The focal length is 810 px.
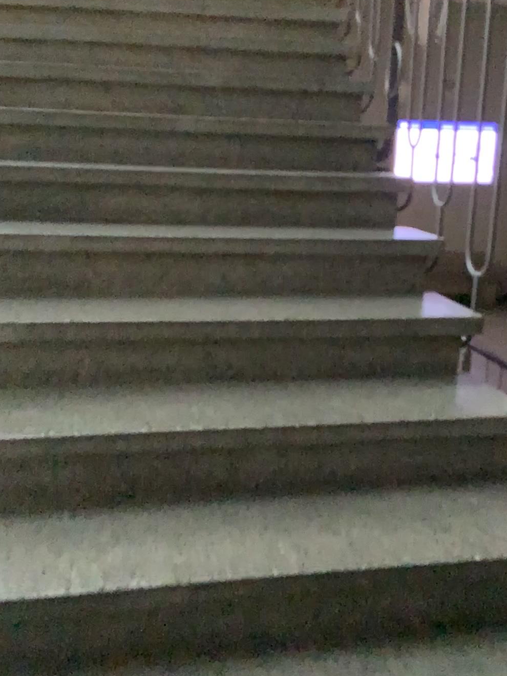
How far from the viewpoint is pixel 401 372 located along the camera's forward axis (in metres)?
1.96

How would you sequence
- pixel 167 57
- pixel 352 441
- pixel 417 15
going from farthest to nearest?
pixel 167 57 → pixel 417 15 → pixel 352 441

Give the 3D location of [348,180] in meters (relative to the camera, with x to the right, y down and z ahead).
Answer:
(0.30, -0.50, 2.53)

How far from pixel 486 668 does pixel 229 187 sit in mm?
1553

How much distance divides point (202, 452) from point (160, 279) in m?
0.66

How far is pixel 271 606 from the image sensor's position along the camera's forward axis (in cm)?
140

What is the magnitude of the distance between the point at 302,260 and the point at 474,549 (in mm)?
982

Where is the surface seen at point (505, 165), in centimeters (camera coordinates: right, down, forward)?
(58, -40, 183)

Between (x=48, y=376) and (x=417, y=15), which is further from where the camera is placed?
(x=417, y=15)

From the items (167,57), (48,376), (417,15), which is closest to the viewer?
(48,376)

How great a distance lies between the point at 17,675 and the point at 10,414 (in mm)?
517

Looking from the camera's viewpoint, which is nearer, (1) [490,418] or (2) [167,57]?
(1) [490,418]

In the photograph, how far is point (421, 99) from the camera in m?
2.50

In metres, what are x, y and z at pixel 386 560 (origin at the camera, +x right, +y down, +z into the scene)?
(0.23, 0.39, 1.41)

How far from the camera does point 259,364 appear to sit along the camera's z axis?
1.91 meters

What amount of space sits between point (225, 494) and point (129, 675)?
42 cm

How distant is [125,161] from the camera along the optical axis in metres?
2.53

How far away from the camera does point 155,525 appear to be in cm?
155

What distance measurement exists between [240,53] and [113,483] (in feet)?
6.73

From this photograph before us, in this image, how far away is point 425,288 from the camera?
222 centimetres

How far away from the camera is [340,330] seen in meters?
1.94

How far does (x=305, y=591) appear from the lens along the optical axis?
1.40 meters
